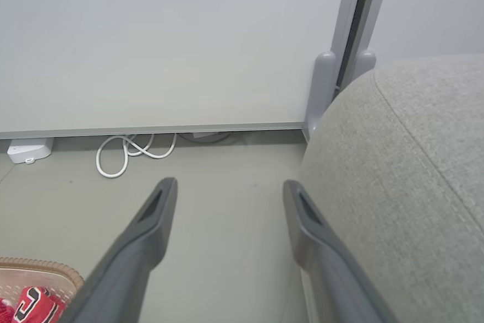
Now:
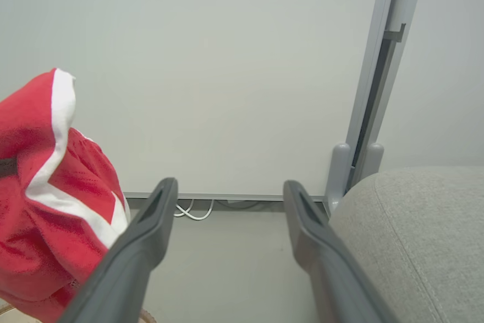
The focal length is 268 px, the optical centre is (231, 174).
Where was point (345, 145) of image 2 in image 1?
[330, 54]
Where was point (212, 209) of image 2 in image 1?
[175, 145]
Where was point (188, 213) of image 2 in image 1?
[147, 151]
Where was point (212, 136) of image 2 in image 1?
[162, 48]
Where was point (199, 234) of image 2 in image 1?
[161, 174]
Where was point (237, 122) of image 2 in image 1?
[193, 27]
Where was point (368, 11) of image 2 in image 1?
out of view
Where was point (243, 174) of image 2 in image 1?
[207, 99]
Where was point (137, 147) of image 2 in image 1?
[68, 69]
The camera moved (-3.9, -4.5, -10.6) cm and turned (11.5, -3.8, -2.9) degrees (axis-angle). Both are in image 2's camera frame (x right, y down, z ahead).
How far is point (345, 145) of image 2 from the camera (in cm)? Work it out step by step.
In image 1: (330, 54)
Lens distortion: small
Corrected for the turn = (330, 54) rotated by (-11.5, 3.8, 2.9) degrees = (348, 117)
Shift in y = 117 - 145 = -28 px
Pixels from centre = 117 - 174 = -57 px
Depth = (focal length · move down - pixels from centre · move ahead) / shift = (268 · (-4.5) - (-57) · (-10.6)) / (-28) = (-1206 - 604.2) / (-28) = -1810.2 / (-28) = 64.7 cm
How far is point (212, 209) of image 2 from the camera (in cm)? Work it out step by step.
In image 1: (175, 145)
Lens distortion: small
Corrected for the turn = (175, 145) rotated by (-11.5, 3.8, 2.9) degrees = (194, 197)
Shift in x = 194 - 212 = -18 px
Pixels from centre = 194 - 231 = -37 px
Depth = (focal length · move right - pixels from centre · move ahead) / shift = (268 · (-3.9) - (-37) · (-10.6)) / (-18) = (-1045.2 - 392.2) / (-18) = -1437.4 / (-18) = 79.9 cm
